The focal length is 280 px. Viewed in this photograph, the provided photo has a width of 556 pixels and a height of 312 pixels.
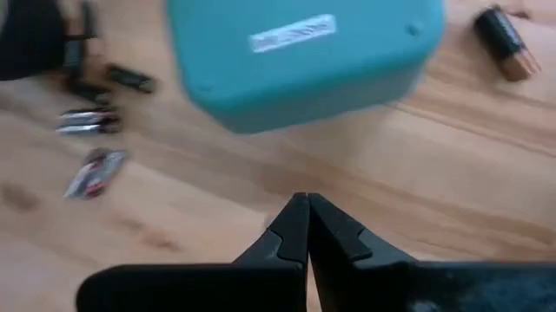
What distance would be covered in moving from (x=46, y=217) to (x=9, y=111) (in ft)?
0.310

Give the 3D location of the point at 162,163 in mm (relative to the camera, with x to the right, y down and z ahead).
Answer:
(-94, 5, 220)

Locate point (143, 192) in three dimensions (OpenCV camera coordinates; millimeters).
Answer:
(-110, 28, 223)

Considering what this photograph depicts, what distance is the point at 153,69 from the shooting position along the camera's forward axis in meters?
0.217

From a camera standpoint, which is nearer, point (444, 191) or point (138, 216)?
point (444, 191)

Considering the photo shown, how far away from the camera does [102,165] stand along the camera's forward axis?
226 mm

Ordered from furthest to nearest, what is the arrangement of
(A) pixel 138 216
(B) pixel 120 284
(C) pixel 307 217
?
(A) pixel 138 216 → (C) pixel 307 217 → (B) pixel 120 284

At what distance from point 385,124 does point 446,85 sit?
4.8 cm

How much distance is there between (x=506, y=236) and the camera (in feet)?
0.632

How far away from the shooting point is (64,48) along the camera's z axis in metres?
0.219

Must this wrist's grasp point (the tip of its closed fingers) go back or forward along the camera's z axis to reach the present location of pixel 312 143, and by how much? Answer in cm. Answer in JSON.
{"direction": "forward", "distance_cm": 9.6}

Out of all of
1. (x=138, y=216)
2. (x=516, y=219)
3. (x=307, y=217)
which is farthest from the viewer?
(x=138, y=216)

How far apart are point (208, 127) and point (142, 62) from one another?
0.073 meters

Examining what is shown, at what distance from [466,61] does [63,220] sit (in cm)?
33.2

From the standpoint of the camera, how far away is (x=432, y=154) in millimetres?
196

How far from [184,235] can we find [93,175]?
9.0 centimetres

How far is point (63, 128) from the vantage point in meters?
0.228

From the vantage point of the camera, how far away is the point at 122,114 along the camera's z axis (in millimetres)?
222

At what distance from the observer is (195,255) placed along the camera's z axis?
221 mm

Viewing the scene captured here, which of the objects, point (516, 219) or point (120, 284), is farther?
point (516, 219)

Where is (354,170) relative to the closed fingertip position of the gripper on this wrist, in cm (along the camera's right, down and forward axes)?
(4.2, -0.9, 9.4)

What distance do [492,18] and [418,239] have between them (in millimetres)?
153

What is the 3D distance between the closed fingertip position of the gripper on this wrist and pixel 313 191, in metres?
0.098

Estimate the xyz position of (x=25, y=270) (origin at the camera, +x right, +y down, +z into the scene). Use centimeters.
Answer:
(-21.9, 9.7, 24.0)

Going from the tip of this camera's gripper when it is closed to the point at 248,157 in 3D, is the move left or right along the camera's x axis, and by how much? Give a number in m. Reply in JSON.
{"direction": "left", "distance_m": 0.035}

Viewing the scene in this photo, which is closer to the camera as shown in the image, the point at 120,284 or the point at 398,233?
the point at 120,284

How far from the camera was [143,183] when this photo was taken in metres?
0.223
